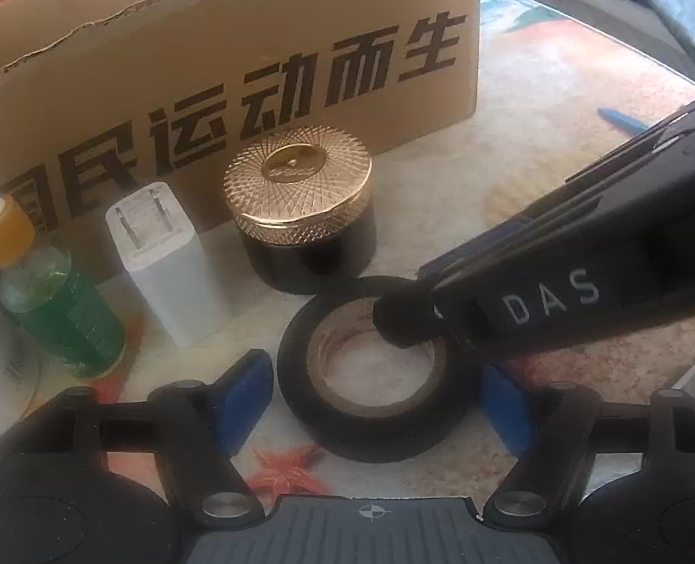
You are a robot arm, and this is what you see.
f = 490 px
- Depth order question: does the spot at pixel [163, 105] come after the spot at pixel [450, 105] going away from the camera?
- No
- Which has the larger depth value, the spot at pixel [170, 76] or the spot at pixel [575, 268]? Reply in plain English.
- The farther one is the spot at pixel [170, 76].
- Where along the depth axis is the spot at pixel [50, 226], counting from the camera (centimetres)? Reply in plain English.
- Depth: 17.5 centimetres.
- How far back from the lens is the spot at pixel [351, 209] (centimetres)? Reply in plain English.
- The camera is 16.8 centimetres from the spot at pixel [351, 209].
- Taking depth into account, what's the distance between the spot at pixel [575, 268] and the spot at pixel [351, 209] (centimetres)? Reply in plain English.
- It comes to 11.0 centimetres.
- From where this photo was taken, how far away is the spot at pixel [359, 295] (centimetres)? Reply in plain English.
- About 16.6 centimetres.
